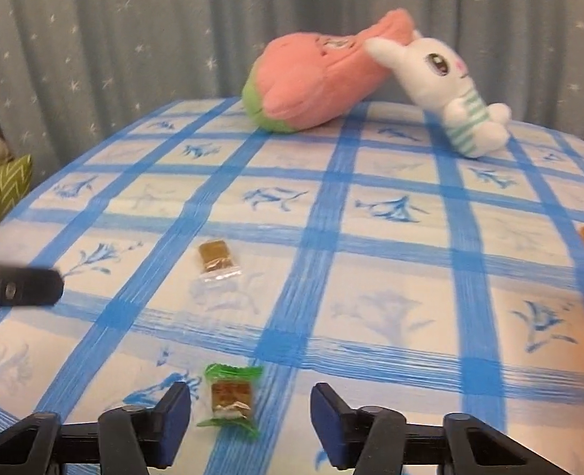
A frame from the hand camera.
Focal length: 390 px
Input: Guess how far the green-wrapped candy at (231, 399) is from the lens.
A. 18.2 centimetres
B. 25.8 centimetres
Output: A
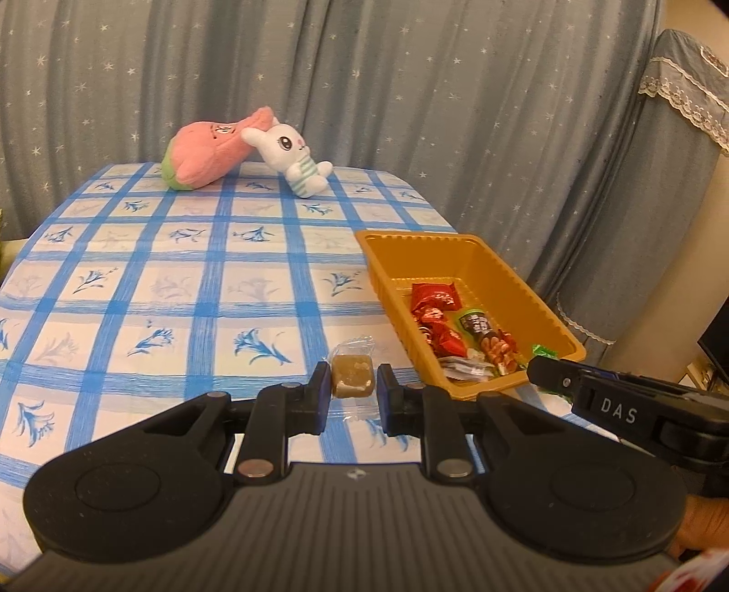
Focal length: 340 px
Input: Guess how far the orange tray at (496, 273) is from the lens.
A. 23.2 centimetres
B. 45.9 centimetres
Output: B
